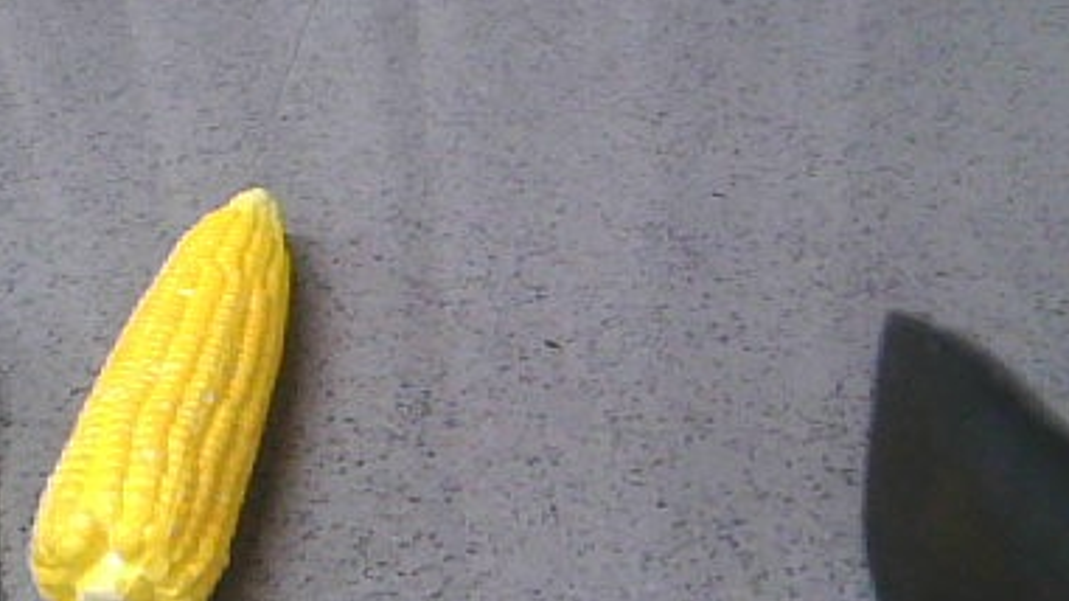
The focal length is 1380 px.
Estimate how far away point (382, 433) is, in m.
0.422
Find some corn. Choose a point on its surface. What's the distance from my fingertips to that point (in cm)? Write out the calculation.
Where the fingertips would meet: at (447, 479), depth ≈ 11.7 cm
Corn: at (175, 417), depth ≈ 36.8 cm
Forward = object depth − fingertip depth = 36.8 − 11.7 = 25.1 cm
Right of the fingertips ≈ -6.6 cm
Down from the fingertips ≈ 5.2 cm
Total distance = √(forward² + right² + down²) = √(25.1² + (-6.6)² + 5.2²) = 26.5 cm
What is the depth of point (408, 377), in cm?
44.5
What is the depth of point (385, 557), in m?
0.381
